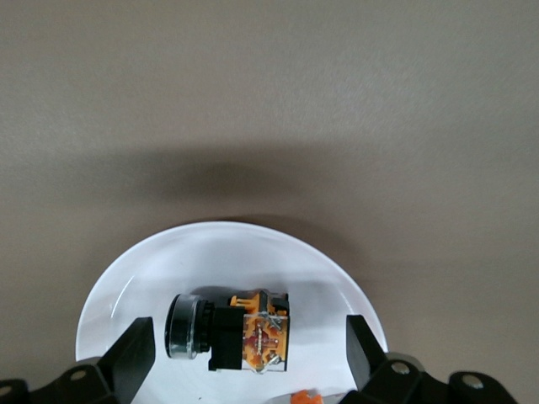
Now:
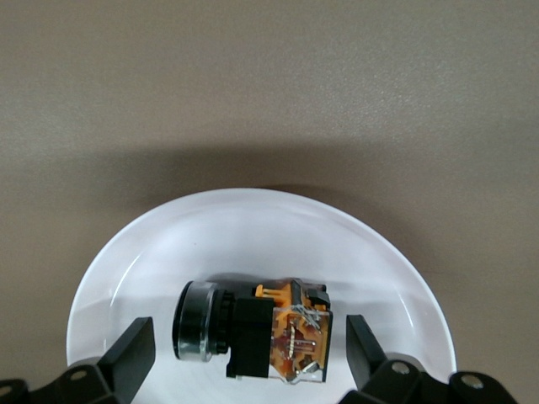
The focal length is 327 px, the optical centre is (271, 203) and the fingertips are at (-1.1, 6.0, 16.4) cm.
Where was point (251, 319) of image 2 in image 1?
[227, 323]
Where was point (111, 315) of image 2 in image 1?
[112, 323]
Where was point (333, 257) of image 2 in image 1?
[293, 272]
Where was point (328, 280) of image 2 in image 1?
[289, 290]
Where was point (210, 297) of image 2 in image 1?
[194, 307]
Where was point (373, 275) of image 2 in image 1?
[324, 285]
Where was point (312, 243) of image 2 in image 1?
[276, 261]
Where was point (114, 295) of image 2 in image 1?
[114, 307]
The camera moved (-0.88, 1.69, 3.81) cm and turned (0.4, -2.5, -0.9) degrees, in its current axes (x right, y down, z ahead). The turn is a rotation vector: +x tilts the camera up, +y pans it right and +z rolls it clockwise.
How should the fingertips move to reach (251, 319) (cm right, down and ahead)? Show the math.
Match in image 1: (227, 323)
Lens distortion: small
With the camera's turn undone = (227, 323) rotated by (-0.4, 2.5, 0.9) degrees = (239, 324)
Shift in x = 239 - 251 = -12 px
Pixels from centre = 239 - 271 = -32 px
Depth = (focal length · move right - pixels from centre · move ahead) / shift = (327 · (-0.88) - (-32) · 3.81) / (-12) = (-287.76 - (-121.92)) / (-12) = -165.84 / (-12) = 13.8 cm
Right of the camera = (x - centre x) · depth / focal length = (251 - 271) · 13.8 / 327 = -0.8 cm
Down from the camera = (y - centre y) · depth / focal length = (319 - 203) · 13.8 / 327 = 4.9 cm
Offset = (right, down, depth) - fingertips = (-0.8, 4.9, 13.8) - (-1.1, 6.0, 16.4) = (0.3, -1.1, -2.6) cm
Would the fingertips close on that exact spot? maybe
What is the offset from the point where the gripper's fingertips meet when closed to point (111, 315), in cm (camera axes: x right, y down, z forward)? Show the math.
Match in image 1: (112, 323)
Lens distortion: small
With the camera's turn undone = (112, 323) rotated by (-0.4, 2.5, 0.9) degrees = (127, 321)
Shift in x = 127 - 111 = 16 px
Pixels from centre = 127 - 271 = -144 px
Depth = (focal length · move right - pixels from centre · move ahead) / shift = (327 · (-0.88) - (-144) · 3.81) / 16 = (-287.76 - (-548.64)) / 16 = 260.88 / 16 = 16.3 cm
Right of the camera = (x - centre x) · depth / focal length = (111 - 271) · 16.3 / 327 = -8.0 cm
Down from the camera = (y - centre y) · depth / focal length = (315 - 203) · 16.3 / 327 = 5.6 cm
Offset = (right, down, depth) - fingertips = (-8.0, 5.6, 16.3) - (-1.1, 6.0, 16.4) = (-6.9, -0.4, -0.1) cm
Would the fingertips close on that exact spot? no
